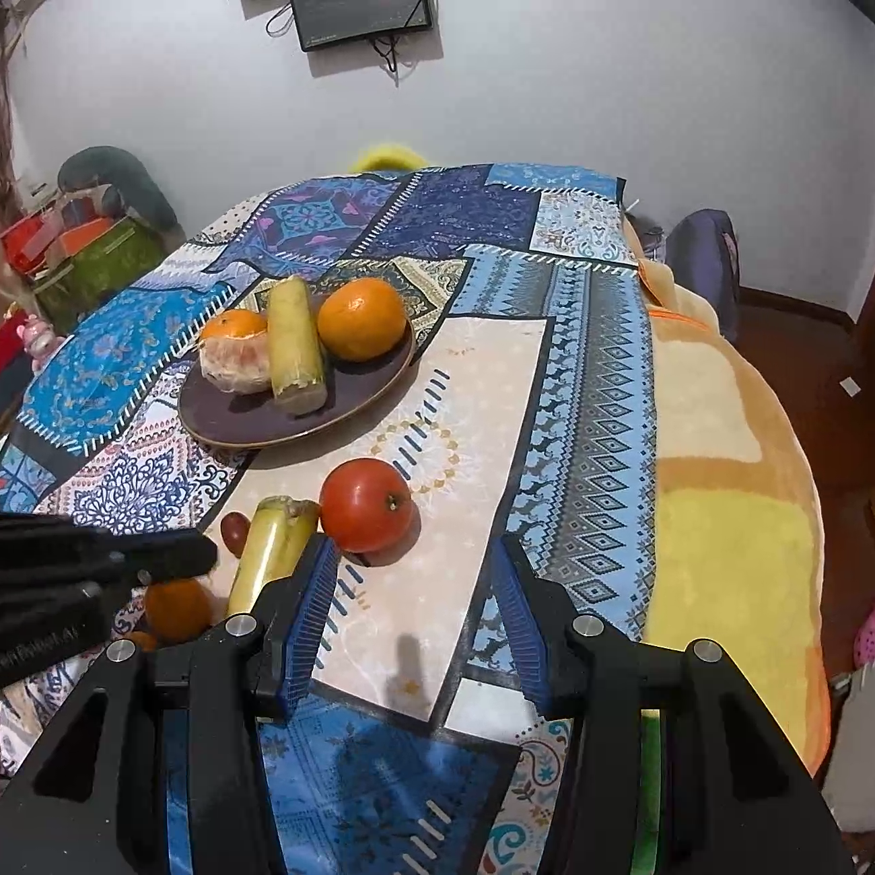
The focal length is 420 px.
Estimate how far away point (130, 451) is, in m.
0.28
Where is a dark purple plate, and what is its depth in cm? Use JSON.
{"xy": [219, 417], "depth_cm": 28.7}
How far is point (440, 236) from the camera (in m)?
0.44
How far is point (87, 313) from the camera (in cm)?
115.4
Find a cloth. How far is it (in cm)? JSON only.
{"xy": [536, 408], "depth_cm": 25.9}
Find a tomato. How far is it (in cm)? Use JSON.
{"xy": [364, 499], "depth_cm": 19.4}
